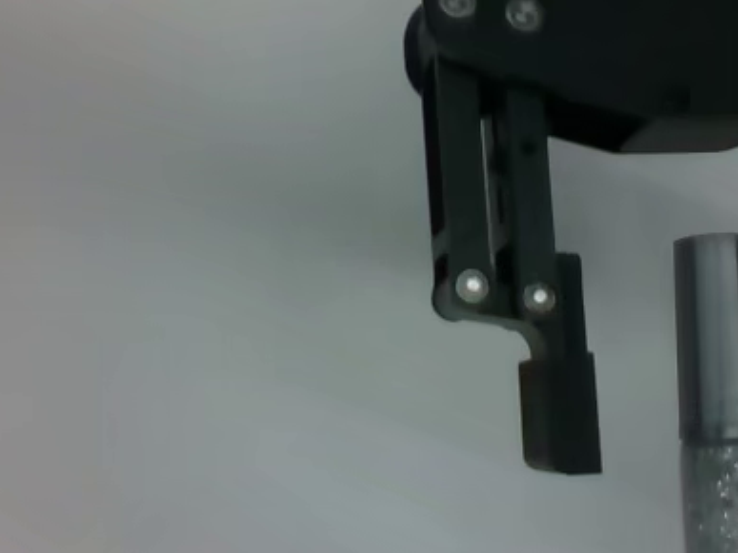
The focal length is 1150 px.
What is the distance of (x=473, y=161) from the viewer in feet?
0.496

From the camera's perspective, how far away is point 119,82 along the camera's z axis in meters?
0.292

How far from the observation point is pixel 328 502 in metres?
0.266

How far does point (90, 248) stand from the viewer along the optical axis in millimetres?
278

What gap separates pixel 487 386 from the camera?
0.909ft

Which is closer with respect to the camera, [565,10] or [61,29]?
[565,10]

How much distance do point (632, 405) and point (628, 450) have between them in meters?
0.011

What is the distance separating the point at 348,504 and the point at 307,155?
0.285 ft

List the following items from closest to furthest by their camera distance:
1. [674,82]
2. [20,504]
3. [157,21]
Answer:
[674,82] → [20,504] → [157,21]

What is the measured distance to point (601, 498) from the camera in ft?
0.890

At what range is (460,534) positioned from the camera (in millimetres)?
266

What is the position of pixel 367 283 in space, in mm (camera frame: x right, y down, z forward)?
(0, 2, 282)

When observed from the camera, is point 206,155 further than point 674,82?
Yes

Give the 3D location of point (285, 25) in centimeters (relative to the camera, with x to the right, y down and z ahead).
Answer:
(-2.1, -6.4, 30.1)

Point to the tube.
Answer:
(729, 519)

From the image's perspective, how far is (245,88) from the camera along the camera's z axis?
294mm

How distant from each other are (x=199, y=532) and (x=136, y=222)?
0.075 m

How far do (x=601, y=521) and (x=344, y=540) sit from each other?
61mm
